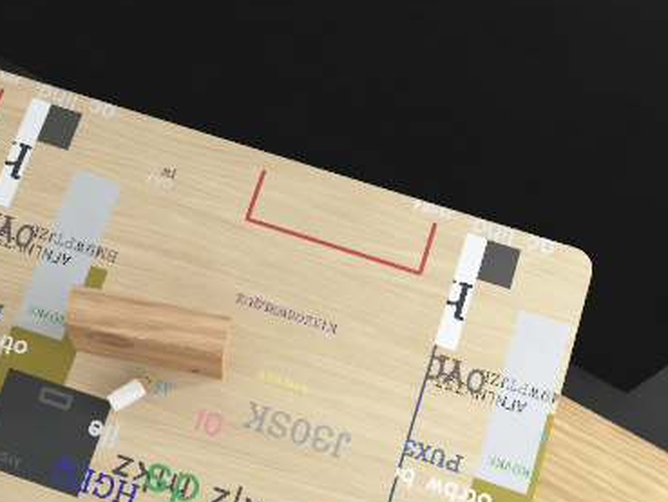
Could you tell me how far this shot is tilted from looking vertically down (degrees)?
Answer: 20
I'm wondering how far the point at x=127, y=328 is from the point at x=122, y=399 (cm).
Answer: 7.0
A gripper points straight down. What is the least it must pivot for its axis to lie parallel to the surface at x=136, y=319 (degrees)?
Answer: 90
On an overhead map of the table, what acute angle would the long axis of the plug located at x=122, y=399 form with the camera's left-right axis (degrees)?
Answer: 34
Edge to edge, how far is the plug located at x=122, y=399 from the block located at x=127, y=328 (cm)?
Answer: 0.6
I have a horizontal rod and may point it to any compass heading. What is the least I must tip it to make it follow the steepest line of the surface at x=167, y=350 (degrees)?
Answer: 89
